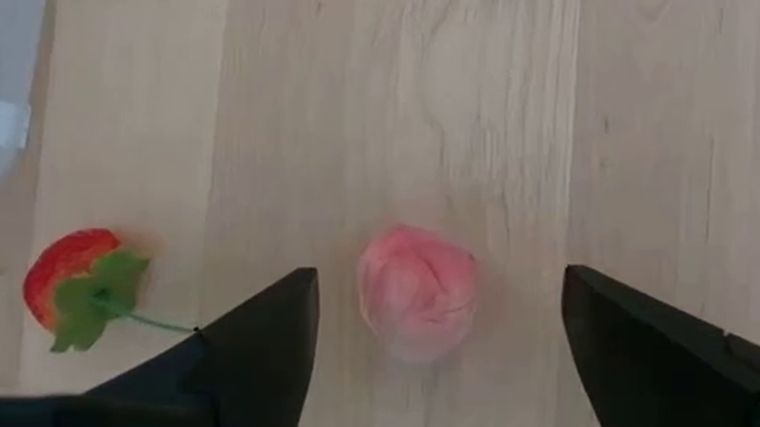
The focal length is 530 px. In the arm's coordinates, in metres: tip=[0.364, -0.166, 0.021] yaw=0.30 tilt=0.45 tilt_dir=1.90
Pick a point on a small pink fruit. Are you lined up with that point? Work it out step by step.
Small pink fruit: at (418, 290)
Where the gripper would land: (435, 286)
Offset right in the image ≈ -0.004 m
Offset up in the image ≈ -0.001 m
Image right, in the arm's axes = (cos(yaw), sin(yaw)) = (cos(0.30), sin(0.30)) = (0.955, 0.296)
Image up, in the arm's axes = (-sin(yaw), cos(yaw)) = (-0.296, 0.955)
Move = offset right · image right + offset up · image up = -0.004 · (0.955, 0.296) + (-0.001) · (-0.296, 0.955) = (-0.004, -0.002) m
Target = tip + move = (0.364, -0.166) + (-0.004, -0.002) = (0.360, -0.168) m
Distance to move = √((-0.004)² + (-0.002)²) = 0.004 m
Lined up (within 0.02 m)? 0.004 < 0.02, so yes
